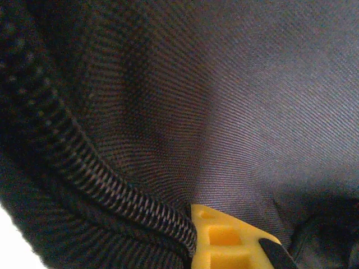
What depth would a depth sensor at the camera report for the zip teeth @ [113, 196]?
5.3 centimetres
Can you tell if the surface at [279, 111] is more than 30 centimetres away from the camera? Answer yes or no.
no
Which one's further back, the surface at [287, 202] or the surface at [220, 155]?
the surface at [287, 202]
